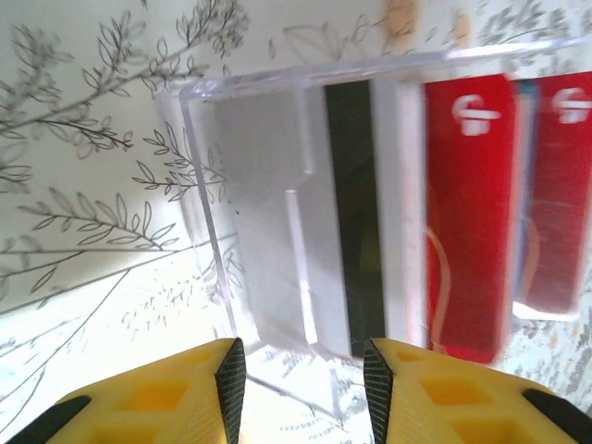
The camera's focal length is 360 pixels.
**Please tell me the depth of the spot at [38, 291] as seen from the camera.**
About 9.8 cm from the camera.

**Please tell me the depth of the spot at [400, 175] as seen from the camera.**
About 8.9 cm from the camera.

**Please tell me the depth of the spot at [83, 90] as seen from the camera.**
About 9.4 cm from the camera.

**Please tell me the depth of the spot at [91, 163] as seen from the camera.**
About 9.9 cm from the camera.

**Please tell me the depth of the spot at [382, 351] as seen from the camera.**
About 7.9 cm from the camera.

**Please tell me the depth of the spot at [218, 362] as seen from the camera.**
About 7.5 cm from the camera.

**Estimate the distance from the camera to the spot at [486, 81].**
The spot at [486, 81] sits about 8.9 cm away.

